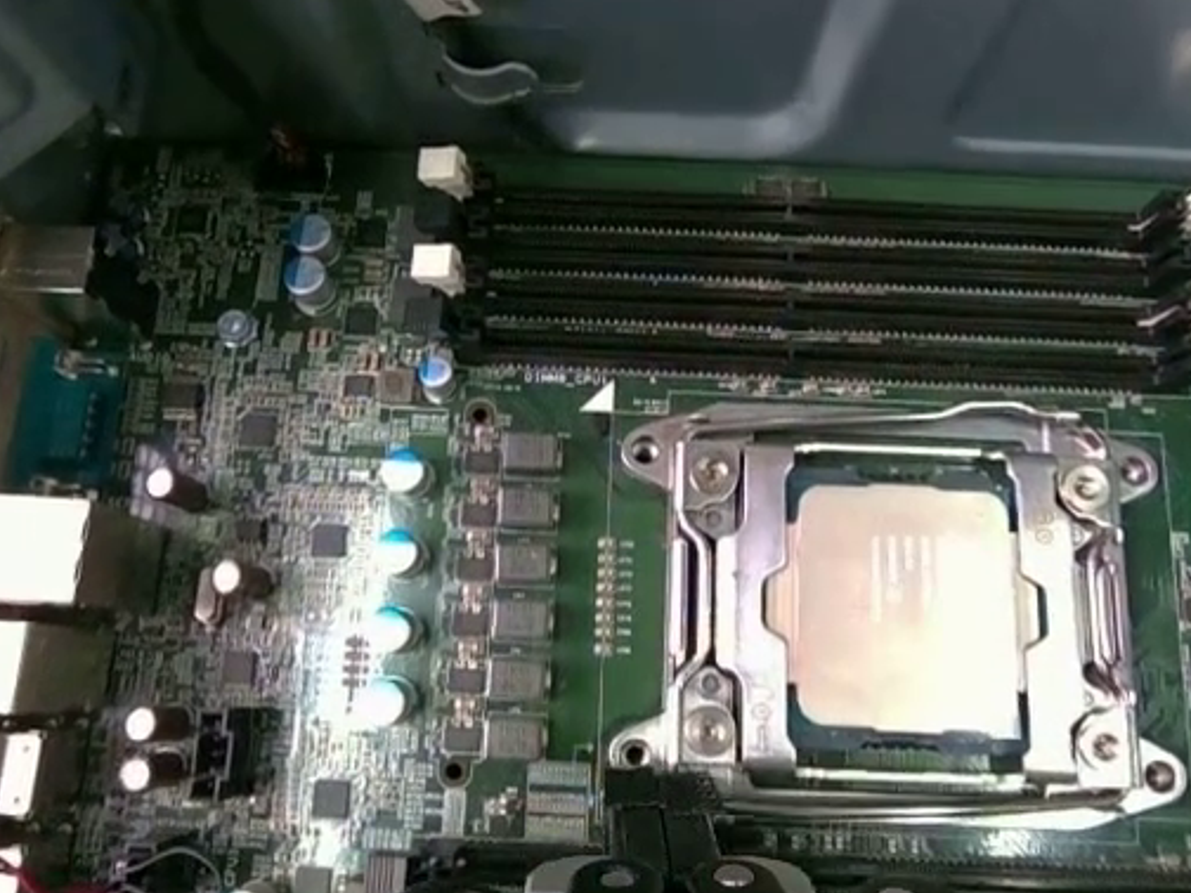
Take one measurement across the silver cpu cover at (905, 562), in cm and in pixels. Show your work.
Real size ≈ 7.5 cm
Opposite edges: (895, 821), (911, 413)
Apparent size = sqrt((911 - 895)^2 + (821 - 413)^2) = 408 px
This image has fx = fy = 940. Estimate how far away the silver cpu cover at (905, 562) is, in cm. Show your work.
Depth = focal length * real size / apparent size = 940 * 7.5 / 408 = 17.3 cm
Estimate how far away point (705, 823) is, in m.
0.138
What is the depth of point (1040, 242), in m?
0.187
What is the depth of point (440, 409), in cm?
18.2
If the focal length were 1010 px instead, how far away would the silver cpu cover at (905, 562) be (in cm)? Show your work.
Depth = focal length * real size / apparent size = 1010 * 7.5 / 408 = 18.6 cm
